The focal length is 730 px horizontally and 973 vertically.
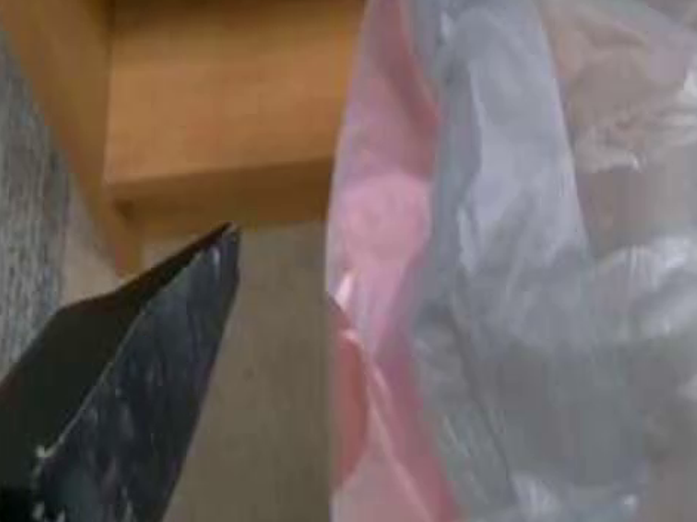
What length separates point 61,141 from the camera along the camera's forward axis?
36.6 centimetres

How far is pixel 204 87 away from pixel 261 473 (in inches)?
6.30

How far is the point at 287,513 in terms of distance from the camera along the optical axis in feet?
1.292

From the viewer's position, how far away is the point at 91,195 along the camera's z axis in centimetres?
39.4

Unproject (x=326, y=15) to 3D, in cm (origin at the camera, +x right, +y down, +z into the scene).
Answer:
(-1.1, -10.8, 43.1)

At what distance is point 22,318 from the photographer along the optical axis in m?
0.446

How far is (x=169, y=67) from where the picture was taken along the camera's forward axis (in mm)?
419

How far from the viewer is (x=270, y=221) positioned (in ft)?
1.464

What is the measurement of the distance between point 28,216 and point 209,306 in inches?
15.44

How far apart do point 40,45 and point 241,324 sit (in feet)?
0.517

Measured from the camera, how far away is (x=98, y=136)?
39.1cm

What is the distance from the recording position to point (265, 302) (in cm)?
43.6

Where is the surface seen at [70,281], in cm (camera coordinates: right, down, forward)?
(-15.8, 0.9, 45.2)

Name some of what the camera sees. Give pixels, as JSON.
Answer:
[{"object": "bag", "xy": [678, 145]}]
